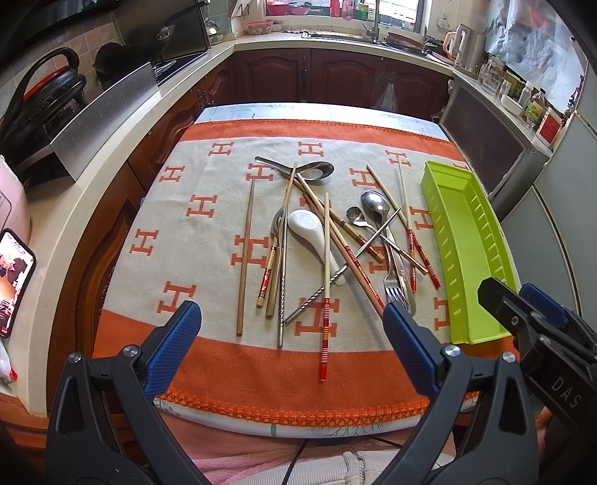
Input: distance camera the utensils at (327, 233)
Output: about 285 millimetres
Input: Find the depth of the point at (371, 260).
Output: about 283 millimetres
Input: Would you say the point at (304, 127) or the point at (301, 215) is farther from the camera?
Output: the point at (304, 127)
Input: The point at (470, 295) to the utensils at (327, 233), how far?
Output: about 231 millimetres
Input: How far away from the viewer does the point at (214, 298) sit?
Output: about 255 millimetres
